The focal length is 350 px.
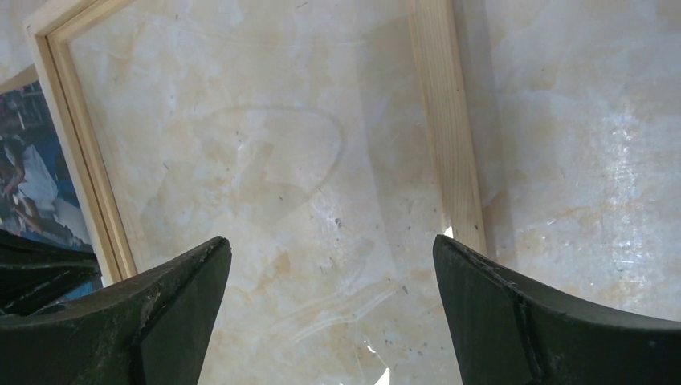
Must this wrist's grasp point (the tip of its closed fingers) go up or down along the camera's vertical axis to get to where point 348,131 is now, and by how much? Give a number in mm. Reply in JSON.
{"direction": "up", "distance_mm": 57}

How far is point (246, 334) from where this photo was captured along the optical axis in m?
0.281

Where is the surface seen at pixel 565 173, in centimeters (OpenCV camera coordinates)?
(10.2, -1.0, 15.6)

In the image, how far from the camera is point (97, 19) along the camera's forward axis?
0.276 meters

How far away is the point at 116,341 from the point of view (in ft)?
0.237

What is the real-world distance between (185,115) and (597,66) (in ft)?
0.815

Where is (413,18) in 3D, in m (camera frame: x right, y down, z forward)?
(0.036, -0.087, 0.170)

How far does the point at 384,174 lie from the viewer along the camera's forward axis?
19.6cm

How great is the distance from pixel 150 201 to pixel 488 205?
0.269m

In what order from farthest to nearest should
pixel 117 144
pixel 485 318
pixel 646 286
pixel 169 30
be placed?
1. pixel 117 144
2. pixel 169 30
3. pixel 646 286
4. pixel 485 318

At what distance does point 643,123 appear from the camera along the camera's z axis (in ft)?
0.459

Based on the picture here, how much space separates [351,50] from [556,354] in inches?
6.60

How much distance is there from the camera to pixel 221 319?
291 mm

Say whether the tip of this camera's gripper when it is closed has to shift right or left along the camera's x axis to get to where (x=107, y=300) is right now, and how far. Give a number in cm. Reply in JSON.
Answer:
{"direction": "left", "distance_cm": 5.0}

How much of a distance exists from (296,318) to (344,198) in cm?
10.2

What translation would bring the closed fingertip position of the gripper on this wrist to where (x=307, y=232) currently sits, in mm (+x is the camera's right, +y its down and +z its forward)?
(-18, 4, 80)

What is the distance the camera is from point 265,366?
0.279 metres

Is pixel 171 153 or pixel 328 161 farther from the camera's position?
pixel 171 153

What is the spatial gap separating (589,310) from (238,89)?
0.218 metres

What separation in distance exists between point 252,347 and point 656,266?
264 mm

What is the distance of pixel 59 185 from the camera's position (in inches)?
13.90

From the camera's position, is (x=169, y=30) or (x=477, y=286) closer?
(x=477, y=286)

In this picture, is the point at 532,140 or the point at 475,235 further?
the point at 475,235

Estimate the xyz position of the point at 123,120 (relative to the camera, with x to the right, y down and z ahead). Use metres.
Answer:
(-0.183, -0.063, 0.290)

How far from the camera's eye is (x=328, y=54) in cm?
19.4

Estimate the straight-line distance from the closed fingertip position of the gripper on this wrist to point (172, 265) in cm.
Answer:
6.5

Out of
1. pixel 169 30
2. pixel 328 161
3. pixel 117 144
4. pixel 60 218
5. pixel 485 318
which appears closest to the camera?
pixel 485 318
